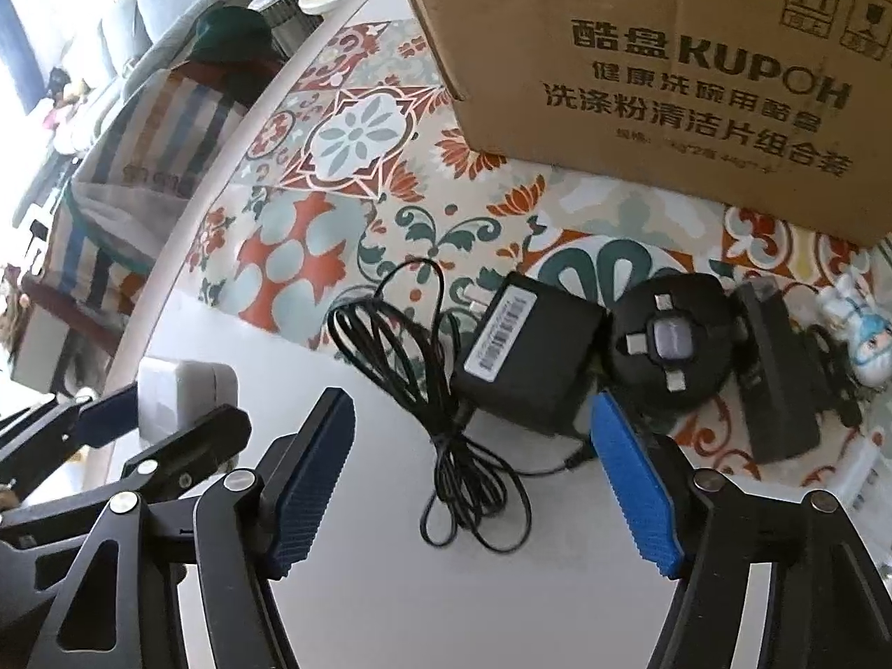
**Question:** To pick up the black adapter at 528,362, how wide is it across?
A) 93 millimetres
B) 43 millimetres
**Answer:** B

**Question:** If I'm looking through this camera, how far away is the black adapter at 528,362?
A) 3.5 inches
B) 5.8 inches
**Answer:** B

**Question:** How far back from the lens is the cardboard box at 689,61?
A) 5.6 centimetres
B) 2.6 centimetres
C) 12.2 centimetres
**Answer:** C

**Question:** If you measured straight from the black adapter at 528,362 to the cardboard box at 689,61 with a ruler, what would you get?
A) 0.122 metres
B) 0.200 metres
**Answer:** A

